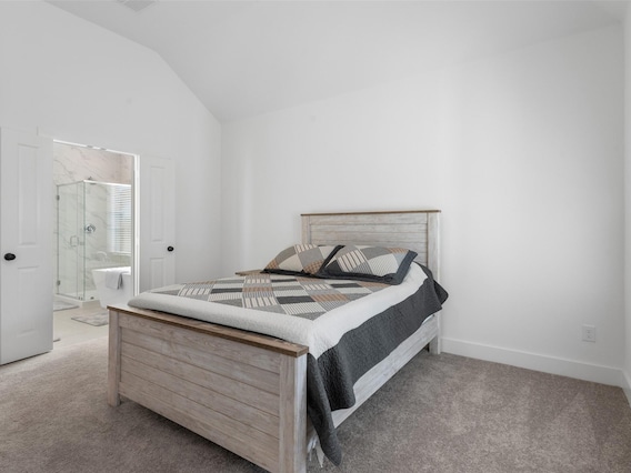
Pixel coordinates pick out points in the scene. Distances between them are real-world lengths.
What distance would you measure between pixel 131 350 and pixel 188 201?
2.60m

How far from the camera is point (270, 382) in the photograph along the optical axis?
1.43 metres

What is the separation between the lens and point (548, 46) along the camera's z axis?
254cm

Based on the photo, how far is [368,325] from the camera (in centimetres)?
180

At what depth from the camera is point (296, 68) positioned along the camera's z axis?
138 inches

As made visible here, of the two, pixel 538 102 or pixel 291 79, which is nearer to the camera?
pixel 538 102

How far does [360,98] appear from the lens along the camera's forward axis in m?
3.45

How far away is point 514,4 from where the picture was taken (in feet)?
7.86

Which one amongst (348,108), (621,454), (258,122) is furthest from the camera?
(258,122)

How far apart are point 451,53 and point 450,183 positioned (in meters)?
1.05

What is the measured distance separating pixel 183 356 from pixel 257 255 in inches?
102

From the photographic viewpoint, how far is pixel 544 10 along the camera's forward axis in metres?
2.35

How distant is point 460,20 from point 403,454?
114 inches

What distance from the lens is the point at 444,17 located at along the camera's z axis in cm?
262

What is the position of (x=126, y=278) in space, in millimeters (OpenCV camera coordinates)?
(-2344, 516, 4485)

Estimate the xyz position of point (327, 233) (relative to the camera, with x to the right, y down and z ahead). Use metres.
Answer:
(0.12, -0.03, 3.59)

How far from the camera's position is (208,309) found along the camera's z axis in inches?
68.9

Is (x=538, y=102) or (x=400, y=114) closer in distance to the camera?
(x=538, y=102)

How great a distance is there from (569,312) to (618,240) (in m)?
0.59

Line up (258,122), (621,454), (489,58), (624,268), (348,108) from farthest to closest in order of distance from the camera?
(258,122)
(348,108)
(489,58)
(624,268)
(621,454)

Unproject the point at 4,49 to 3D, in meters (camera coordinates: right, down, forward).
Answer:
(-2.47, -1.49, 2.92)

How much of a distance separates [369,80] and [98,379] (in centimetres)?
328

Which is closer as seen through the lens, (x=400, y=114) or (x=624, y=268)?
(x=624, y=268)
